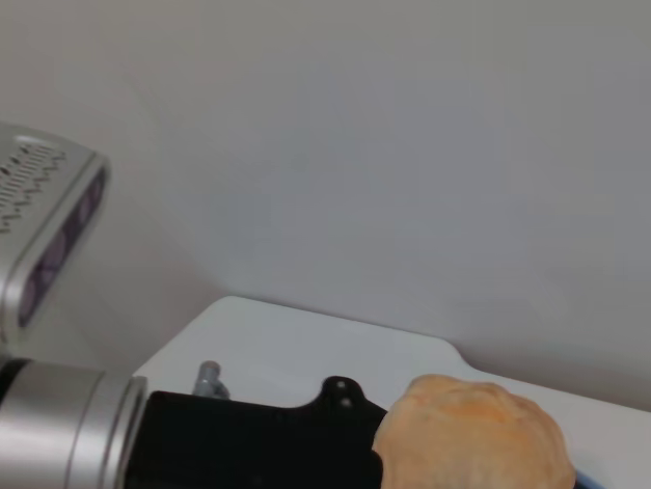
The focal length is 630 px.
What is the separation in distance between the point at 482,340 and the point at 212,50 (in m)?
0.326

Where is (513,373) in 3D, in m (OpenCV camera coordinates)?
(0.161, 0.110, 0.538)

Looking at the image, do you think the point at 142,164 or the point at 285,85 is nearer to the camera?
the point at 285,85

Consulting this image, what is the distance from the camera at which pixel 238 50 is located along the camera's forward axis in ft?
1.579

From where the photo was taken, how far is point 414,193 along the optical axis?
469 millimetres

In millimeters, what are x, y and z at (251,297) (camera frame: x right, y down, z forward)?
(-90, 65, 769)

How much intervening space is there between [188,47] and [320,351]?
0.311 metres

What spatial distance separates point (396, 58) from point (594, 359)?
26.5cm

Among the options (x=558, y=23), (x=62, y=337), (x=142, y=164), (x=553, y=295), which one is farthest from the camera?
(x=62, y=337)

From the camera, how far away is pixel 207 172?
2.057ft

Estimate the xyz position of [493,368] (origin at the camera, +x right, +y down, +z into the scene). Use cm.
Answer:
(14.7, 10.8, 55.1)

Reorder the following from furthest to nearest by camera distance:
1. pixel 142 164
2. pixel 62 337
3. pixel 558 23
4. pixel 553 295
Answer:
pixel 62 337, pixel 142 164, pixel 553 295, pixel 558 23

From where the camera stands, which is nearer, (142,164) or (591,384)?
(591,384)

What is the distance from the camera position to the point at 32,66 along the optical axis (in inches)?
26.75

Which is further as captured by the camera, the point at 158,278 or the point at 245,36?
the point at 158,278

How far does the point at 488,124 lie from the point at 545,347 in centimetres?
20.2

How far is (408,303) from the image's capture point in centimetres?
57.2

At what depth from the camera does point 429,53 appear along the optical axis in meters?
0.378

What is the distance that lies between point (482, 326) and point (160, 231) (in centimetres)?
41.9

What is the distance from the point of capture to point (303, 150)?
0.515 metres

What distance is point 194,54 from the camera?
1.693ft

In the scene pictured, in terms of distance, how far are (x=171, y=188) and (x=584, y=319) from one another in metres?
0.439

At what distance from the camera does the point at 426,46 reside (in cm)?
37.6
